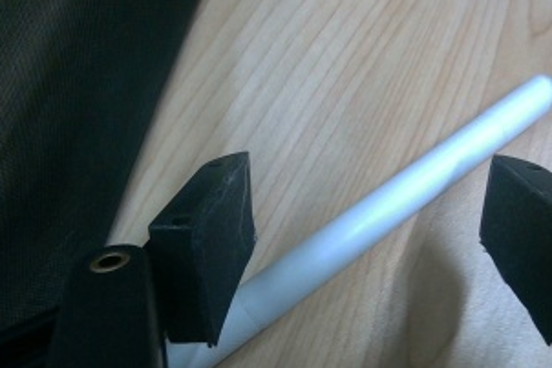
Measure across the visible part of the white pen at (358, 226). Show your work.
True size ≈ 1.2 cm
Endpoints: (346, 211), (371, 244)
Size in the image = sqrt((371 - 346)^2 + (244 - 211)^2) = 41 px
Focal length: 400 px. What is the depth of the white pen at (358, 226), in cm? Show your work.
Distance from the camera = focal length * true size / size in the image = 400 * 1.2 / 41 = 11.7 cm
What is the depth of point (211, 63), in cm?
14.6
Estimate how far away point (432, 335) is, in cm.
10.8
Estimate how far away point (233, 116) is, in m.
0.137
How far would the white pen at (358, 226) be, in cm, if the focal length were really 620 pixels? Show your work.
Distance from the camera = focal length * true size / size in the image = 620 * 1.2 / 41 = 18.1 cm
